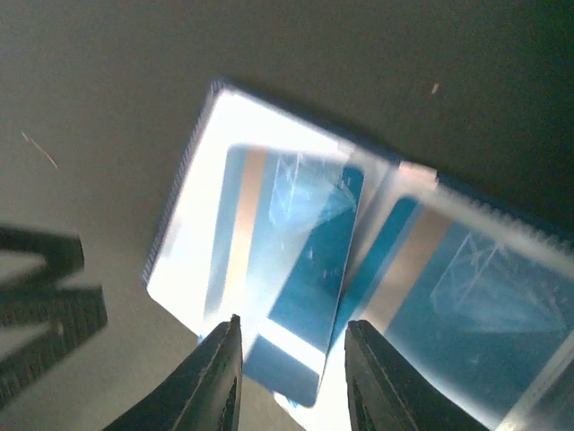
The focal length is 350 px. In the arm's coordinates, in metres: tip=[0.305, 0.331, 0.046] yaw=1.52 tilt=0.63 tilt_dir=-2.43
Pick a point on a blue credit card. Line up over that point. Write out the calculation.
Blue credit card: pixel (288, 213)
Going straight down, the gripper lands at: (324, 316)
Error right in the picture ≈ -0.014 m
Error up in the picture ≈ 0.034 m
Picture right, in the arm's axes = (cos(yaw), sin(yaw)) = (cos(1.52), sin(1.52)) = (0.051, 0.999)
Picture up, in the arm's axes = (-sin(yaw), cos(yaw)) = (-0.999, 0.051)
Move = error right · picture right + error up · picture up = -0.014 · (0.051, 0.999) + 0.034 · (-0.999, 0.051) = (-0.035, -0.012) m
New position = tip + move = (0.305, 0.331) + (-0.035, -0.012) = (0.270, 0.319) m
Length of the move = √((-0.035)² + (-0.012)²) = 0.037 m
Lined up to begin with (within 0.02 m)? 0.037 ≥ 0.02, so no
